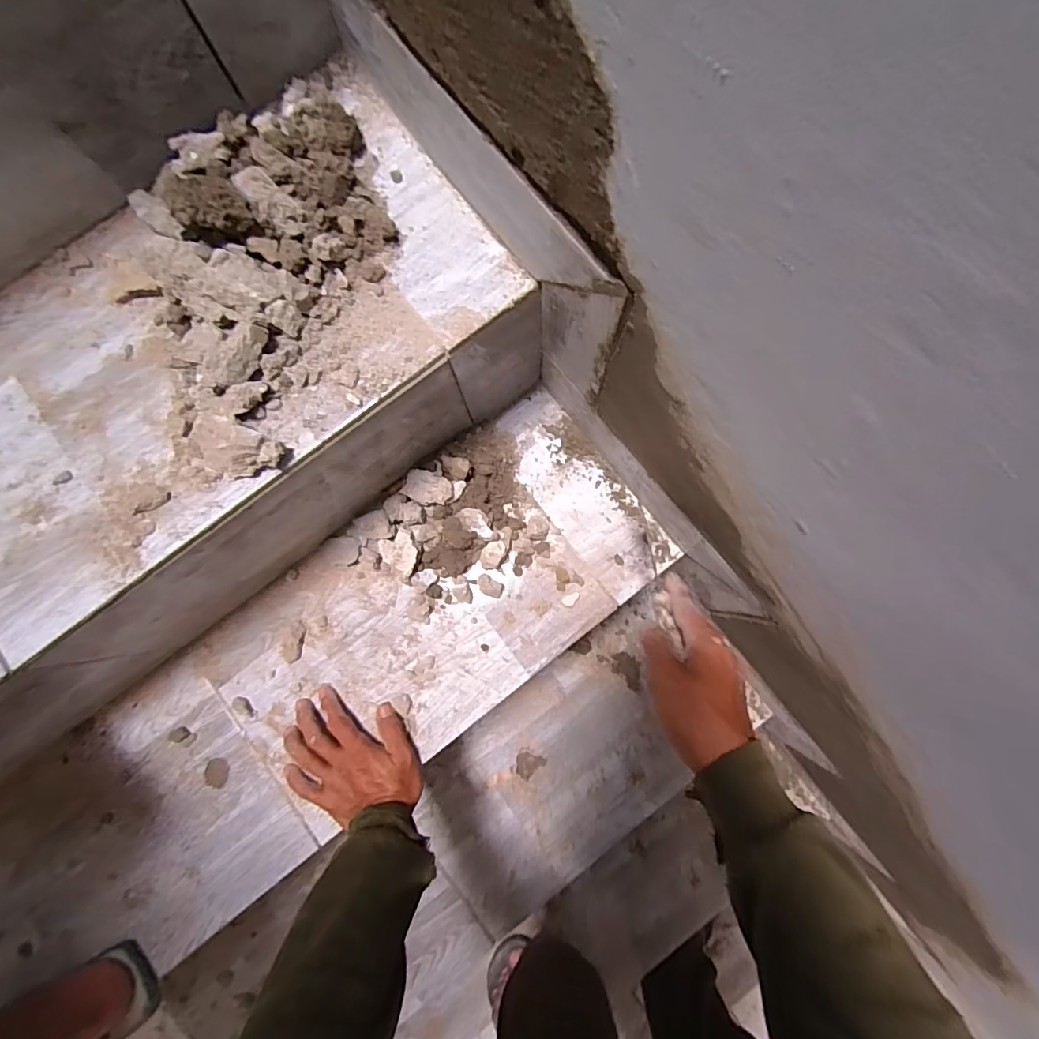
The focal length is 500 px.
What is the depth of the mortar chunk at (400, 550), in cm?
54.1
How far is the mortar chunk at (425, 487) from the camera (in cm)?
54.1
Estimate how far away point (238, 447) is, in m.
0.362
